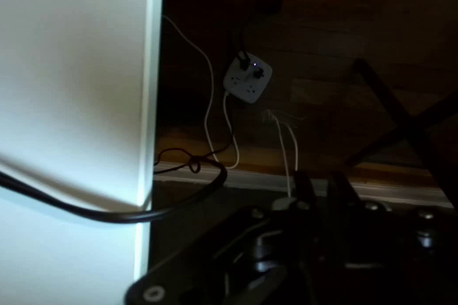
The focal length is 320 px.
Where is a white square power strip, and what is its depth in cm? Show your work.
Pixel: (246, 86)
Endpoints: (236, 96), (258, 58)
Apparent size = sqrt((258 - 236)^2 + (96 - 58)^2) = 44 px
True size: about 10.8 cm
Depth = focal length * true size / apparent size = 320 * 10.8 / 44 = 78.5 cm
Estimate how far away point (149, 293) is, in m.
0.083
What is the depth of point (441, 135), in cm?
89.8
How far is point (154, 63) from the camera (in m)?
0.136
